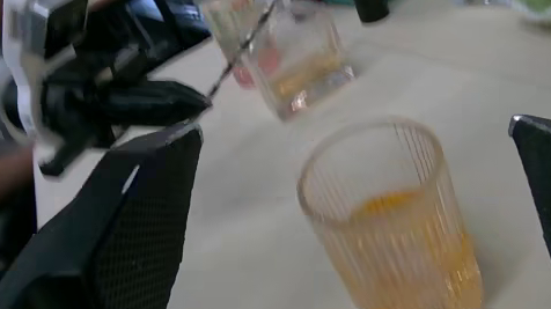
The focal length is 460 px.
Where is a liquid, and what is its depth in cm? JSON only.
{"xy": [418, 286], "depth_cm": 19.3}
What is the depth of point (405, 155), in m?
0.222
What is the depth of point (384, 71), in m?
0.454
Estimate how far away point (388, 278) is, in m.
0.191
